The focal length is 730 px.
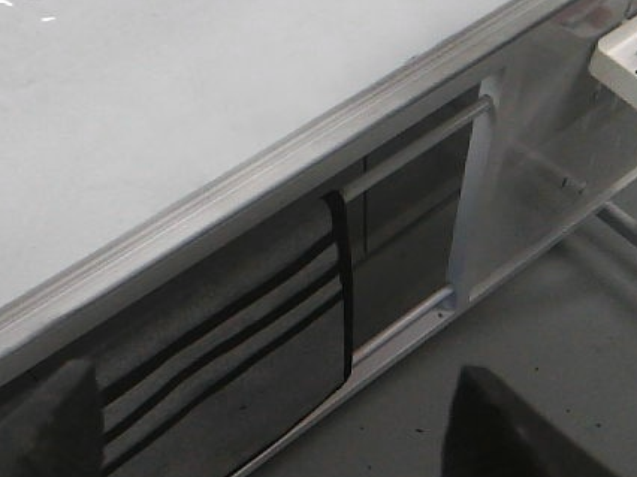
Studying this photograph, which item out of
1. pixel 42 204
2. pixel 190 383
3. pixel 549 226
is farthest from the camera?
pixel 549 226

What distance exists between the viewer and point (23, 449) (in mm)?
83

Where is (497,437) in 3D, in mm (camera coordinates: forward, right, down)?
(97, 23, 25)

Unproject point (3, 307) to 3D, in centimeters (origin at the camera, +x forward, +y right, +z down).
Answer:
(30.8, -13.3, 2.9)

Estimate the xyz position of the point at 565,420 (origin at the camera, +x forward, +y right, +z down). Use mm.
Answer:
(1131, 363, 267)

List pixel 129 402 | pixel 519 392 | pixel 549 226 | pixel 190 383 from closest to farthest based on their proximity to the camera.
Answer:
pixel 129 402 < pixel 190 383 < pixel 549 226 < pixel 519 392

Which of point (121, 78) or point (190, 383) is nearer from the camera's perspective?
point (121, 78)

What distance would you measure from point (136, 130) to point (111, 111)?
1.4 centimetres

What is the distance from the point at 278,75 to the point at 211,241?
0.281 ft

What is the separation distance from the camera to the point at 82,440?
10.1 centimetres

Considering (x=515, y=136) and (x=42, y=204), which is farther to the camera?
(x=515, y=136)

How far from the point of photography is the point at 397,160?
1.621 ft

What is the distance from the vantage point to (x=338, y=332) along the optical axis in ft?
1.966

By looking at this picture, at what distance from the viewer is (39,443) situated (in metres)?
0.085

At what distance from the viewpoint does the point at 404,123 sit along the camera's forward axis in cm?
41.0

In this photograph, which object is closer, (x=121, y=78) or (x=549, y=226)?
(x=121, y=78)

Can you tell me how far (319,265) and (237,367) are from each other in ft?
0.312

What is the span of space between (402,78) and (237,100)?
0.303ft

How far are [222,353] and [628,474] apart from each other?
80.6 centimetres

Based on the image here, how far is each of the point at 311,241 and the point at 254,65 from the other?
0.166 metres

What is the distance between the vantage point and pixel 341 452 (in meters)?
1.113

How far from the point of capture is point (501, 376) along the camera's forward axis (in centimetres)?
117.5

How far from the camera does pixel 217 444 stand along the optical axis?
23.41 inches
